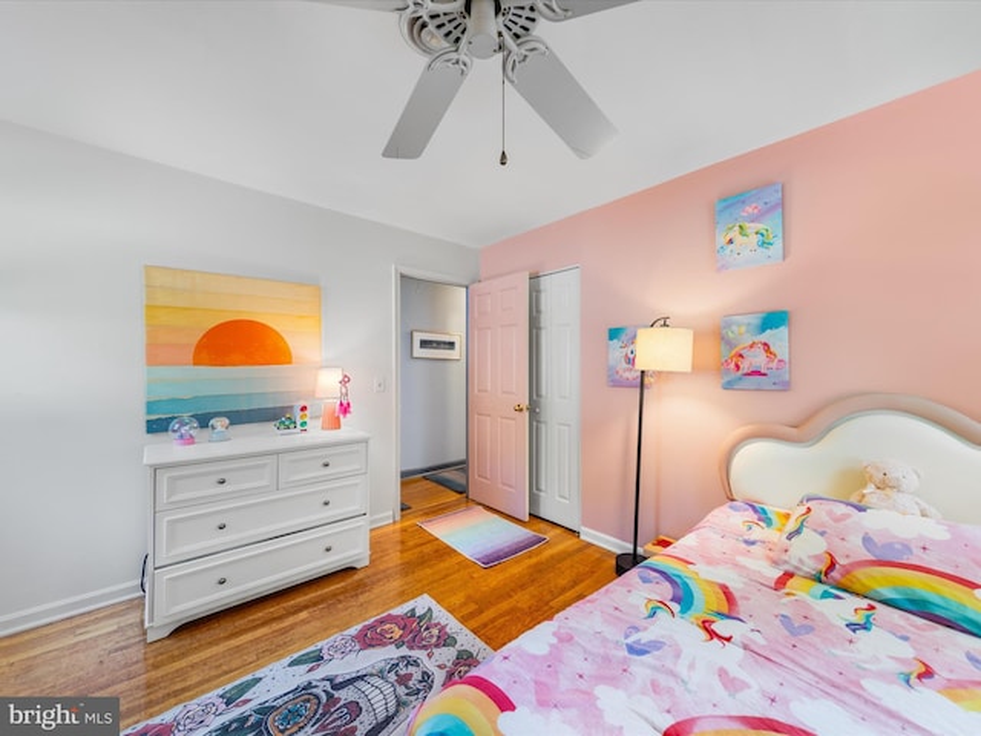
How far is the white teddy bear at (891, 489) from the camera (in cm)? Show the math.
Endpoints: (851, 498), (940, 515)
Real size: about 35.7 cm
Apparent size = sqrt((940 - 851)^2 + (515 - 498)^2) = 91 px
Focal length: about 380 px
Distance = focal length * real size / apparent size = 380 * 35.7 / 91 = 149.1 cm
